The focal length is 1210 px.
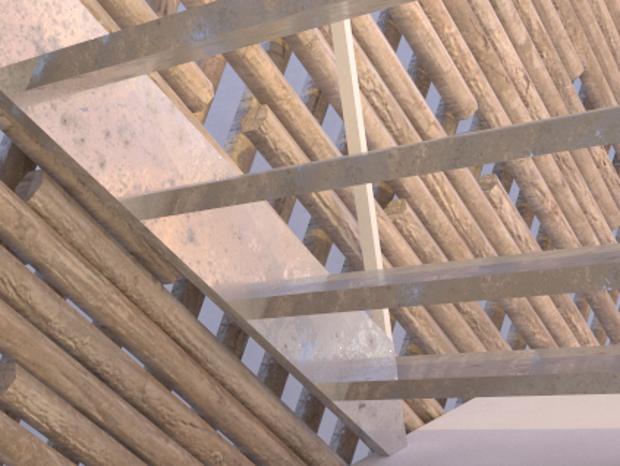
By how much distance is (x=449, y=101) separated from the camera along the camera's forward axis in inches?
63.7

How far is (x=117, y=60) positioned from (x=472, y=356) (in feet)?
1.75

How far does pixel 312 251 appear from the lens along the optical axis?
1446mm

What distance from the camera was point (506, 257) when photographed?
1141 mm

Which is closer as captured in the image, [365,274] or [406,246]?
[365,274]

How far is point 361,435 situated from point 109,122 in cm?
45

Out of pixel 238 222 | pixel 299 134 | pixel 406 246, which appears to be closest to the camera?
pixel 238 222

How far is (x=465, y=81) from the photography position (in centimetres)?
164

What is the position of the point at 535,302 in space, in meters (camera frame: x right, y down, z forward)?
(0.31, 0.10, 1.75)

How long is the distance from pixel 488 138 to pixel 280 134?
0.44 m

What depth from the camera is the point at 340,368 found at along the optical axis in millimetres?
1299

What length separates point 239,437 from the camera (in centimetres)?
122

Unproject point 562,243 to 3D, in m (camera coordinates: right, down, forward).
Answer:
(0.36, 0.02, 1.84)

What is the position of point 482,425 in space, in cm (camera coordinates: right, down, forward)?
(20, 22, 143)

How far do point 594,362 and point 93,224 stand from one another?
472 millimetres

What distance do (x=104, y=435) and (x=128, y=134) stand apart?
9.8 inches

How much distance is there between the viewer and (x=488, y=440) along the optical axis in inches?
53.3

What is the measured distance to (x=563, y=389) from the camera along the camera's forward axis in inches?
44.8

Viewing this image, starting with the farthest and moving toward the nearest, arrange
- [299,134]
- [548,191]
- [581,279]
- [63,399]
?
1. [548,191]
2. [299,134]
3. [63,399]
4. [581,279]

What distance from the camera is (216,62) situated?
1334mm

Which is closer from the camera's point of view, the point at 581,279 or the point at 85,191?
the point at 581,279

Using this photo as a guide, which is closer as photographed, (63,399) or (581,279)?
(581,279)

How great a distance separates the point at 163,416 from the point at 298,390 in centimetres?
263
